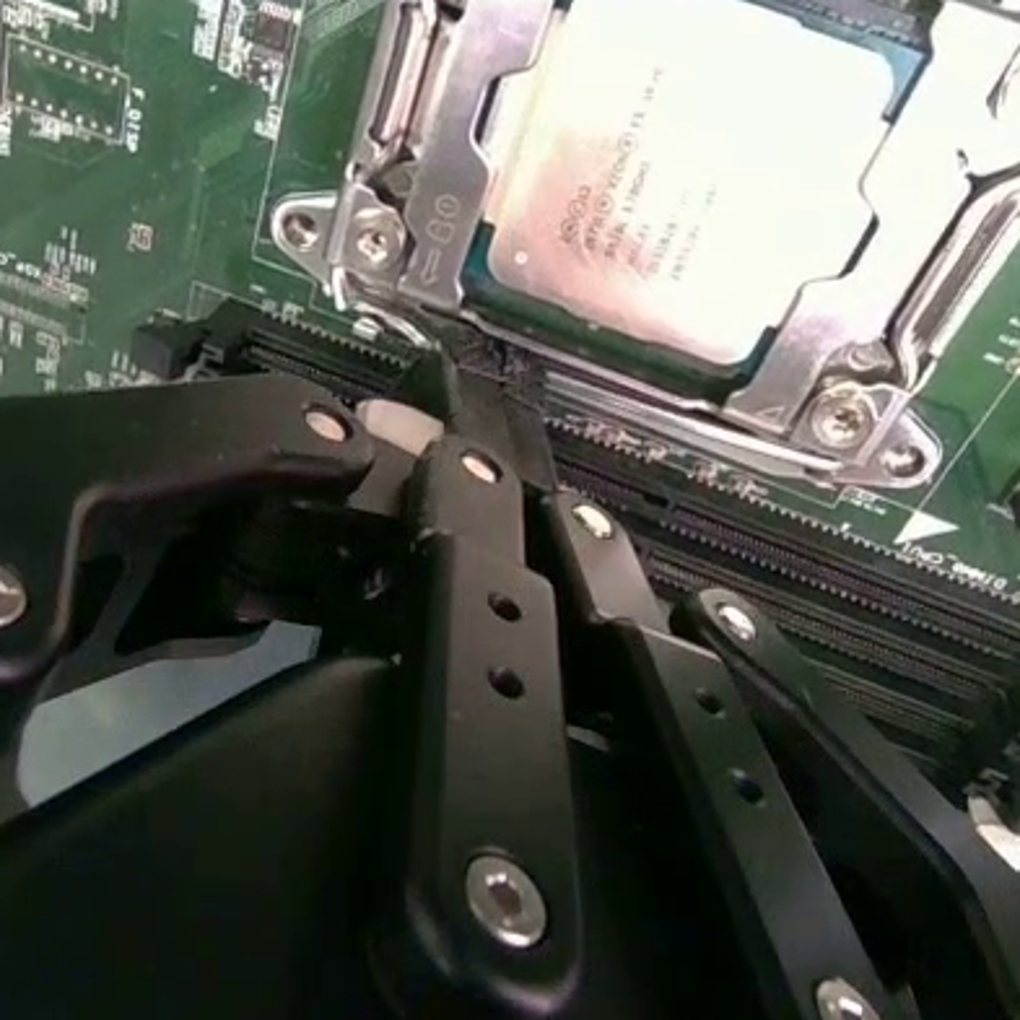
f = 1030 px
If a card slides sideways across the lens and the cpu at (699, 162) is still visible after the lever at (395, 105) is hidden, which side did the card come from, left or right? Left
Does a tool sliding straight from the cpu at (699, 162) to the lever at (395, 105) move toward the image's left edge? Yes
